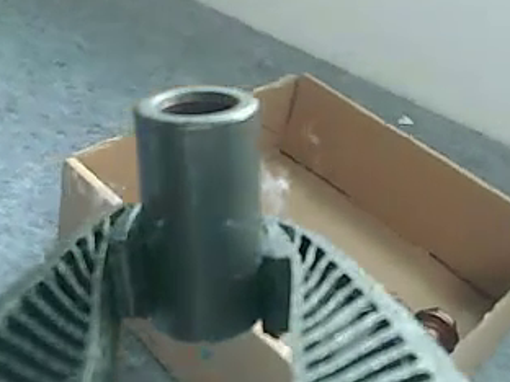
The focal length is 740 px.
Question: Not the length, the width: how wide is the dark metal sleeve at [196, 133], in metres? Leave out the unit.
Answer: 0.018

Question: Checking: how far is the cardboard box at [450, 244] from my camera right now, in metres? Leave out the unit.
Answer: 0.350

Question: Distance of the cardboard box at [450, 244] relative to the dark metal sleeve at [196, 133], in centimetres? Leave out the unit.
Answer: 28.0

